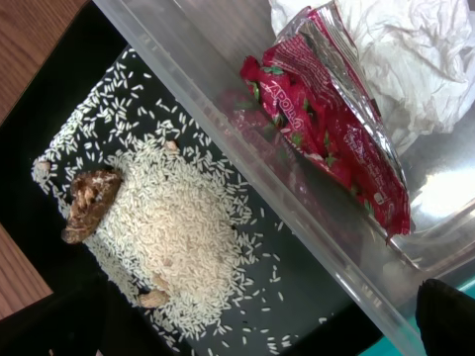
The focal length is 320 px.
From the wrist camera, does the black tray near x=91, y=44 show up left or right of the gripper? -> Left.
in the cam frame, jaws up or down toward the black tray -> Up.
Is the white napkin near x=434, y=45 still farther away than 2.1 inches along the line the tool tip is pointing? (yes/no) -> Yes.
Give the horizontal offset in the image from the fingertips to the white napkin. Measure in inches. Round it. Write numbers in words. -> Right: three inches.
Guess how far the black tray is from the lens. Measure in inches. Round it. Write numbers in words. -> Nine inches.
